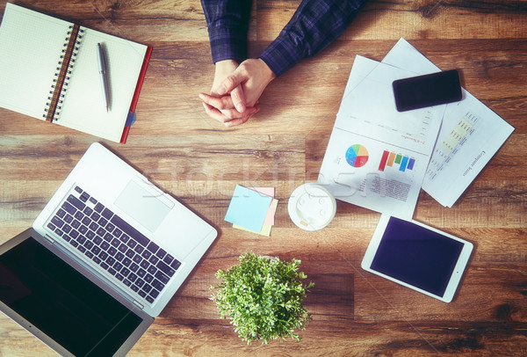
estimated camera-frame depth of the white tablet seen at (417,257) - 36.0 inches
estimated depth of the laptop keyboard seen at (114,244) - 35.7 inches
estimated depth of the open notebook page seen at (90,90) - 36.8 inches
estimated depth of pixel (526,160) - 36.1 inches
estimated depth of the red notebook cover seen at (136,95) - 36.9 inches
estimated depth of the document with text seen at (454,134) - 36.2 inches
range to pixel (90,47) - 36.9 inches
